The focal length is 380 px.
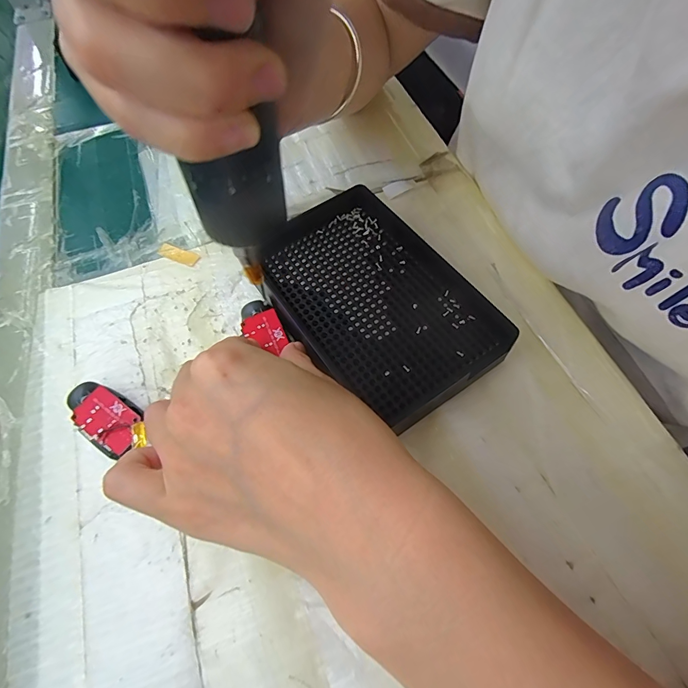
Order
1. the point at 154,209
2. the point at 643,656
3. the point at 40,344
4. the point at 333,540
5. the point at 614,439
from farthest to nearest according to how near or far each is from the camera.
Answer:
the point at 154,209 > the point at 40,344 > the point at 614,439 > the point at 643,656 > the point at 333,540

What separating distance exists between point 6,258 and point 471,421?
1.077 ft

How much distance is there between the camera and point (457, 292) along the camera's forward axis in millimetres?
219

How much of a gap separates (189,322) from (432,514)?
18.7cm

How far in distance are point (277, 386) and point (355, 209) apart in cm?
16.5

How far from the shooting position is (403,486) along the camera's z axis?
108mm

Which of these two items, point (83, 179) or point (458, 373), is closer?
point (458, 373)

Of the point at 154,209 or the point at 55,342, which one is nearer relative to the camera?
the point at 55,342

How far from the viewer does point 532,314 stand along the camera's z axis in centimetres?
23.2

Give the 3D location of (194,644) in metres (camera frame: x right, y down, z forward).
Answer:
(-0.063, 0.127, 0.160)

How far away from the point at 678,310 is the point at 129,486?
219 millimetres

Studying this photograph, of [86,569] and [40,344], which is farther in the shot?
[40,344]

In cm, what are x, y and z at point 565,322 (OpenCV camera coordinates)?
(13.0, -1.2, 22.7)

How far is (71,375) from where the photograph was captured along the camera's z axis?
8.78 inches

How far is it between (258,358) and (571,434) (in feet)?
0.537

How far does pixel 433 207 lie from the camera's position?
27.6 centimetres

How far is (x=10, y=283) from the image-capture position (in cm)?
25.7

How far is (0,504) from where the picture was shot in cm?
18.9

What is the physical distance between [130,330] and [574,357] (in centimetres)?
26.2

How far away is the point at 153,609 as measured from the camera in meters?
0.166

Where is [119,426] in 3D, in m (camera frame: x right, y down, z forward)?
(-0.110, 0.041, 0.187)

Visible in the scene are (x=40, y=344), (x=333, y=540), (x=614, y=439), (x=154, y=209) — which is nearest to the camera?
(x=333, y=540)

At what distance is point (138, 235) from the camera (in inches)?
10.88
